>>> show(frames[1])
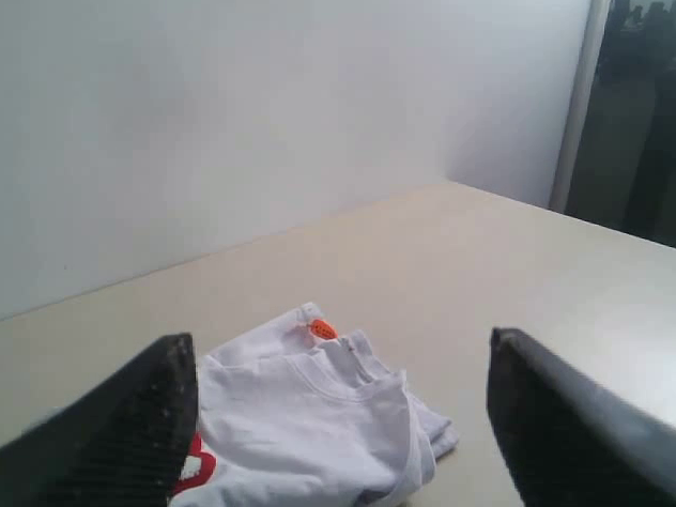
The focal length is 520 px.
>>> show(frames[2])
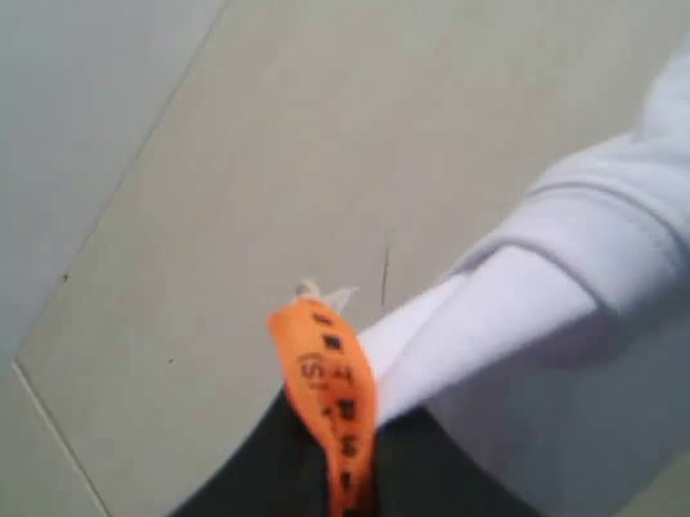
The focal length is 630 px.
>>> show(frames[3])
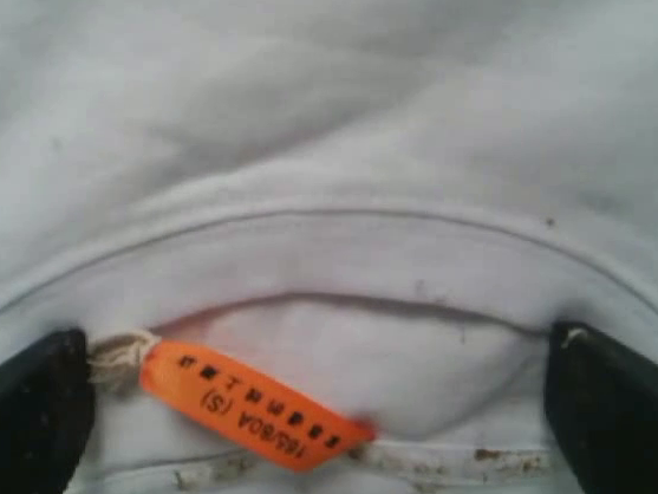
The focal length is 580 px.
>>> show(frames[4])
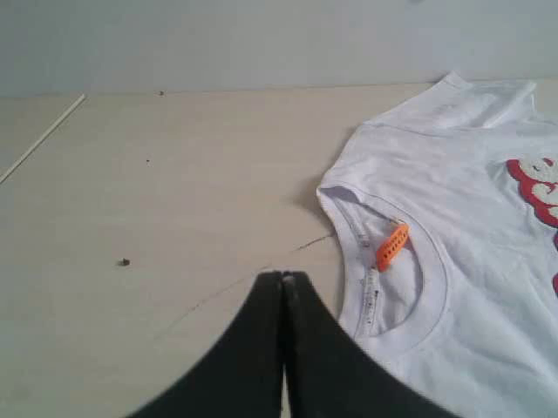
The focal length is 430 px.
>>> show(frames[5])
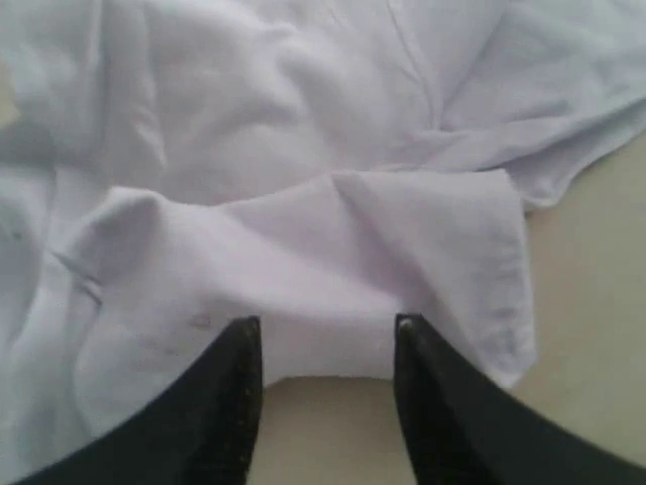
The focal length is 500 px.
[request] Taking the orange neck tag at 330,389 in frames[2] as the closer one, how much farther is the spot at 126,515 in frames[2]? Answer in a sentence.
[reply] The front-to-back separation from the orange neck tag at 330,389 in frames[2] back to the spot at 126,515 in frames[2] is 531 mm.
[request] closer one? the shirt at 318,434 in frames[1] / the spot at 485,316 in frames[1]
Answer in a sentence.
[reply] For the shirt at 318,434 in frames[1] versus the spot at 485,316 in frames[1], closer to the camera is the shirt at 318,434 in frames[1].
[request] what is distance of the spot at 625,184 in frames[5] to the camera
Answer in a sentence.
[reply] The spot at 625,184 in frames[5] is at a depth of 216 mm.
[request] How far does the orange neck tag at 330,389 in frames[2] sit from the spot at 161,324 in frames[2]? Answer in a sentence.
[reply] The segment joining the spot at 161,324 in frames[2] and the orange neck tag at 330,389 in frames[2] has a length of 581 mm.
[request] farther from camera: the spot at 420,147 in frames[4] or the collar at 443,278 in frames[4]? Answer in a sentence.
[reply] Of the spot at 420,147 in frames[4] and the collar at 443,278 in frames[4], the more distant from the viewpoint is the spot at 420,147 in frames[4].
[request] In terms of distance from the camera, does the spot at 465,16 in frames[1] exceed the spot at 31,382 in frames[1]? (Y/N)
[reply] Y
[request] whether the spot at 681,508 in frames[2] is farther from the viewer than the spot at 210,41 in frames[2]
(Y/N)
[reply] N
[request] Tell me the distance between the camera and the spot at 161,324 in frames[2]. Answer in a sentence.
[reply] The z-distance from the camera to the spot at 161,324 in frames[2] is 646 mm.
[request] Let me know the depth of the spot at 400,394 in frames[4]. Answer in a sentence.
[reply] The spot at 400,394 in frames[4] lies at roughly 63 mm from the camera.
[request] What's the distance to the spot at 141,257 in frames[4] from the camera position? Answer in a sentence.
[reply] From the lens, the spot at 141,257 in frames[4] is about 383 mm away.
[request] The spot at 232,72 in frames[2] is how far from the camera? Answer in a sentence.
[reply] From the lens, the spot at 232,72 in frames[2] is about 654 mm away.
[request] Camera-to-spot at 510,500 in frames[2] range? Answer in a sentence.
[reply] The distance between the camera and the spot at 510,500 in frames[2] comes out to 71 mm.
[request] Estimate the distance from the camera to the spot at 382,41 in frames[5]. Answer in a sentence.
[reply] Along the camera's viewing axis, the spot at 382,41 in frames[5] is 218 mm out.
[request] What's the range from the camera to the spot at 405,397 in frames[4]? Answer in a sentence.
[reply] In camera coordinates, the spot at 405,397 in frames[4] has a depth of 62 mm.
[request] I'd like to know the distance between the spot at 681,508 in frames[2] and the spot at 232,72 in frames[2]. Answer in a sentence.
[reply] Taking depth into account, the spot at 681,508 in frames[2] and the spot at 232,72 in frames[2] are 536 mm apart.
